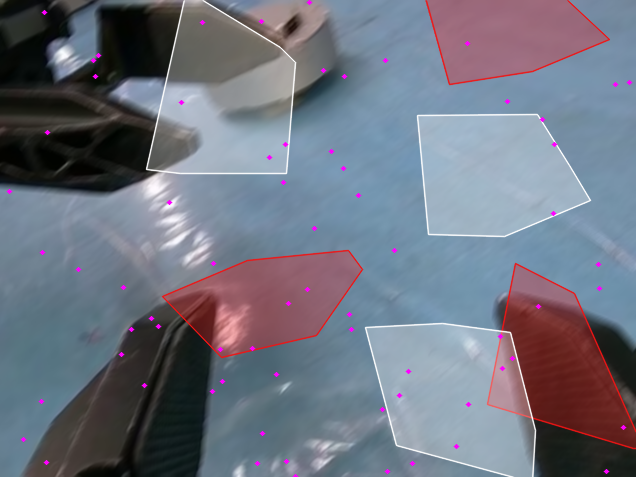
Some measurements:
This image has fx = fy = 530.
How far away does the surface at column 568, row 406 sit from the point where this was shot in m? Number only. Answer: 0.08
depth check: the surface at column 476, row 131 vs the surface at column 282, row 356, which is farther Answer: surface at column 476, row 131
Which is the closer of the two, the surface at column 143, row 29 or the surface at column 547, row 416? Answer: surface at column 547, row 416
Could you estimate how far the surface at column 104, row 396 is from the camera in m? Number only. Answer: 0.07
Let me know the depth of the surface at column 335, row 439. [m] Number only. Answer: 0.16
